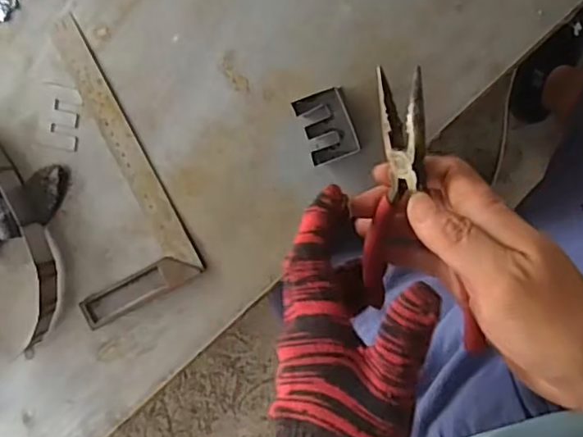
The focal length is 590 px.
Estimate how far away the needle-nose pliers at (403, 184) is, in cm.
33.4
